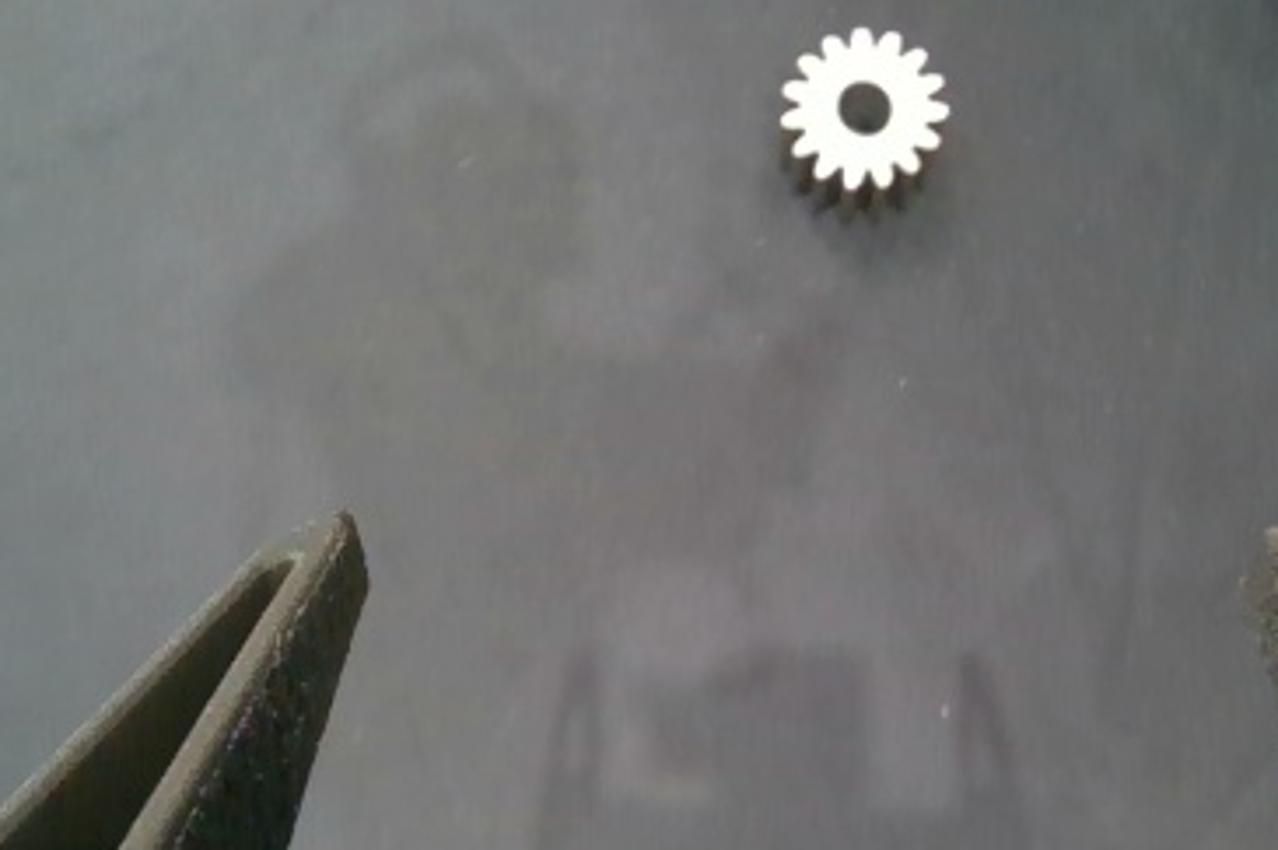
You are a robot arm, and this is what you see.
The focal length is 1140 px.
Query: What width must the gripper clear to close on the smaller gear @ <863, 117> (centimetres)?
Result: 4.2
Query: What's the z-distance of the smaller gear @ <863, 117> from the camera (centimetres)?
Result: 31.0
